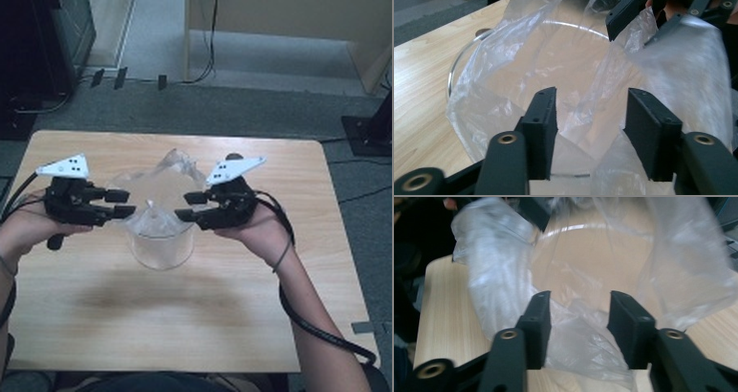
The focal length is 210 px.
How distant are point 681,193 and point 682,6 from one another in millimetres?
209

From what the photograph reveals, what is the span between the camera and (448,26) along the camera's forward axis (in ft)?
1.432

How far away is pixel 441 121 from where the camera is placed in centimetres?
29.1

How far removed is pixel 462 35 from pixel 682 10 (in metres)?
0.396

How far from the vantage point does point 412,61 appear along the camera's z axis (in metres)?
0.355

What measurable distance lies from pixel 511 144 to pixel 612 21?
0.495 feet

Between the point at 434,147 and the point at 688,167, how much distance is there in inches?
11.46

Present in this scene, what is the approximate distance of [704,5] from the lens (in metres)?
0.154

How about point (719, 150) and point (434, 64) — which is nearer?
point (719, 150)

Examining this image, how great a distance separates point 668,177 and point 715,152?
24 mm

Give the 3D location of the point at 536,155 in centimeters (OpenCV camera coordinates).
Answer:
(-1.0, 2.1, 7.6)

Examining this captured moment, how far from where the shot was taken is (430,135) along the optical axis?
0.277 m

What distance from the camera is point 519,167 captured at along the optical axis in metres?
0.055

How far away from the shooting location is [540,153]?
0.249 feet

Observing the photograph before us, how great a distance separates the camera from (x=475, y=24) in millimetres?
458

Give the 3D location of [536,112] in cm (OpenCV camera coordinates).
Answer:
(-1.1, 0.6, 8.2)

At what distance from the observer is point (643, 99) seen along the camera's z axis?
9.1 centimetres

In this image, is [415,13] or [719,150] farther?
[415,13]

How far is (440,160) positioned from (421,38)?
264mm

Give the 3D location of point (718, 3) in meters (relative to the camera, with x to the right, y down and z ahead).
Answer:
(0.126, -0.078, 0.164)

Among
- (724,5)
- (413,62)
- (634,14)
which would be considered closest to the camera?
(724,5)

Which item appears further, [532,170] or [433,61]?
[433,61]

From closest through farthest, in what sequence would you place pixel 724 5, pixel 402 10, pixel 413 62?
pixel 724 5
pixel 413 62
pixel 402 10
